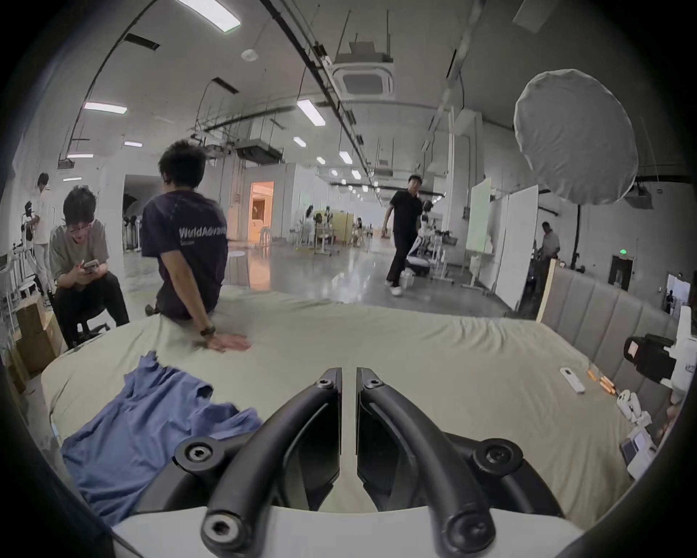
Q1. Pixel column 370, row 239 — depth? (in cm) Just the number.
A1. 675.0

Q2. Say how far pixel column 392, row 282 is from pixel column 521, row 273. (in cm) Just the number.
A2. 193.6

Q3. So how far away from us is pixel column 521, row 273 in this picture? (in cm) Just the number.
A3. 218.4

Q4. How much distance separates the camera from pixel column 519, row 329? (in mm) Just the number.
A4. 799

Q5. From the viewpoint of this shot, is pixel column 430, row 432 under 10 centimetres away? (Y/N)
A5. Y

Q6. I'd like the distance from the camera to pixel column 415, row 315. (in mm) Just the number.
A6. 944

